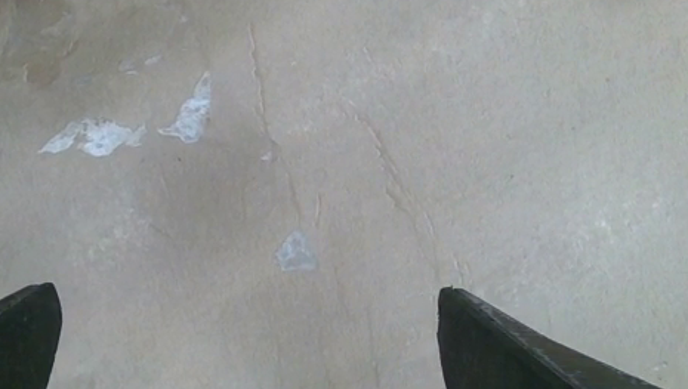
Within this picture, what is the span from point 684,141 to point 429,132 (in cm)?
10.9

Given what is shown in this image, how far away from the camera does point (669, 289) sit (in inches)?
11.35

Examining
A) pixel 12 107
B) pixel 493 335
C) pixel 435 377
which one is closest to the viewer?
pixel 493 335

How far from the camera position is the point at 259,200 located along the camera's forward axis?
0.856 feet

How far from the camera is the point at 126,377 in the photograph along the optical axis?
0.26 metres

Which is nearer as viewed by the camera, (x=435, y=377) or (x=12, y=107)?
(x=12, y=107)

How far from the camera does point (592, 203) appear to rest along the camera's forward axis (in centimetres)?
28.1

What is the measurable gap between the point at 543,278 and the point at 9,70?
9.33 inches

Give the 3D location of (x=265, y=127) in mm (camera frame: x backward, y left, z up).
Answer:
(-259, 32, 27)

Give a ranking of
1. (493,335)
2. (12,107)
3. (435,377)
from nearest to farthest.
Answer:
(493,335), (12,107), (435,377)

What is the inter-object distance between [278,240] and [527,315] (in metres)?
0.11

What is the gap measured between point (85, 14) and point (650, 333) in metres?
0.27

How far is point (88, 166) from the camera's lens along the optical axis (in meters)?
0.25

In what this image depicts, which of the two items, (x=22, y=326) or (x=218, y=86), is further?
(x=218, y=86)

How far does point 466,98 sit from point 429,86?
16 millimetres

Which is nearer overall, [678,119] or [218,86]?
[218,86]

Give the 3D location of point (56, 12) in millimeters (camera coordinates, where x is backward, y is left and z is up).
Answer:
(-244, 115, 73)

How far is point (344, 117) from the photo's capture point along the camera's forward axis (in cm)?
26.3

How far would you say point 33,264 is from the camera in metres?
0.25

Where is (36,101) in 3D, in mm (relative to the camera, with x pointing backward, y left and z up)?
(-246, 124, 38)

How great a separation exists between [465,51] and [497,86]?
2.0 cm

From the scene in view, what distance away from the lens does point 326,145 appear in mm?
263

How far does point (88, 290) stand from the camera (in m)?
0.25
